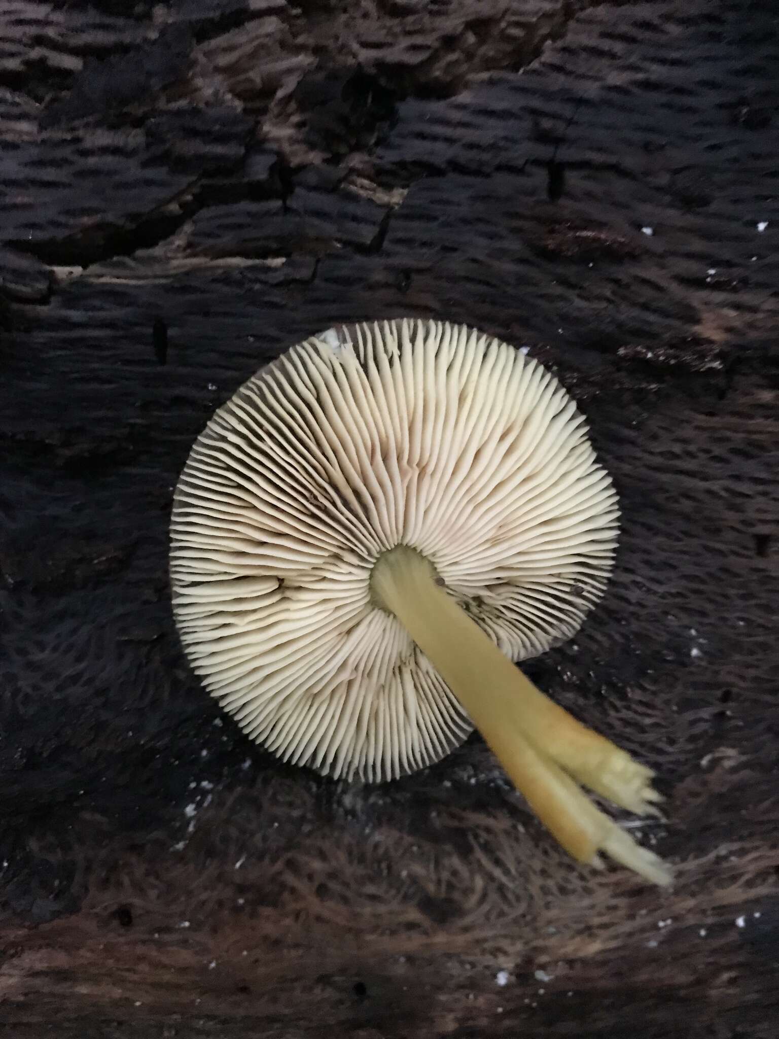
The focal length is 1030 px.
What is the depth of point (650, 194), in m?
0.114
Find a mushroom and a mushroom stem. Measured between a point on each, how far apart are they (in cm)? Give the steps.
Mushroom: pixel (403, 568), depth: about 10.9 cm
Mushroom stem: pixel (521, 720), depth: about 10.2 cm
Offset across the image: about 1.9 cm
Depth offset = 10.9 - 10.2 = 0.7 cm
Distance = sqrt(offset across the image^2 + depth offset^2) = sqrt(1.9^2 + 0.7^2) = 2.0 cm
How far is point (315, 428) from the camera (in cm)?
9.8
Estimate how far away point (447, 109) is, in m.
0.111
